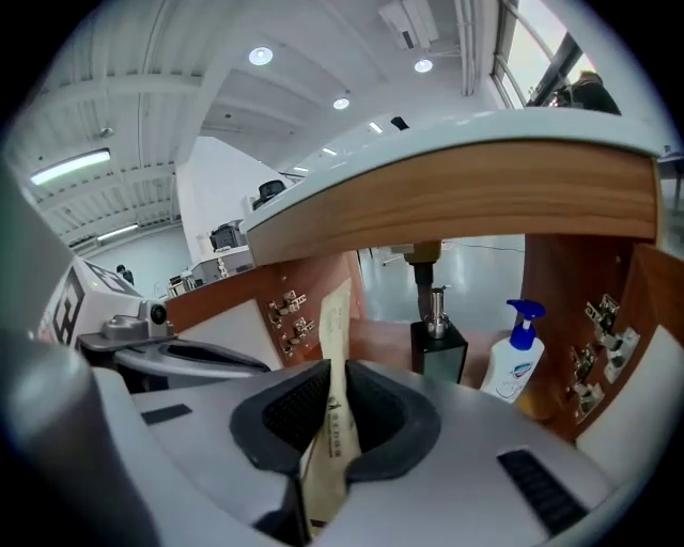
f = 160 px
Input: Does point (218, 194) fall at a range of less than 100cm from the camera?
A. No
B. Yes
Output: A
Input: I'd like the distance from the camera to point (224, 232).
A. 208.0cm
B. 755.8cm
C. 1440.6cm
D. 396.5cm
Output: A
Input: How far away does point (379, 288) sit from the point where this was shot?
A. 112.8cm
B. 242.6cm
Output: A
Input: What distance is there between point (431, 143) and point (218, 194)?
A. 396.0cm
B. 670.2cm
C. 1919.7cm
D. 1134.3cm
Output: A
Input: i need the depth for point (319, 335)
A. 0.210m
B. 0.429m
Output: B
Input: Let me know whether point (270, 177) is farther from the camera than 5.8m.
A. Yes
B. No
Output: B
